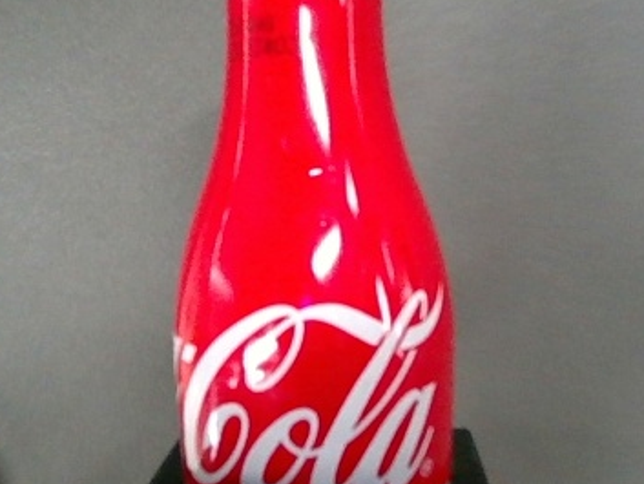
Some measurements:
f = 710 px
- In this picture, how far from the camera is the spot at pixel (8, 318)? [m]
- 0.250 m
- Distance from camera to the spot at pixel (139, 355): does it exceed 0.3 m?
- no
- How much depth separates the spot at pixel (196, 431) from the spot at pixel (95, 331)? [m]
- 0.136 m
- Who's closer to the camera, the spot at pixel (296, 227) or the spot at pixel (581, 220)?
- the spot at pixel (296, 227)
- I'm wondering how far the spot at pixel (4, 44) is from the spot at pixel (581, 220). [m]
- 0.202 m
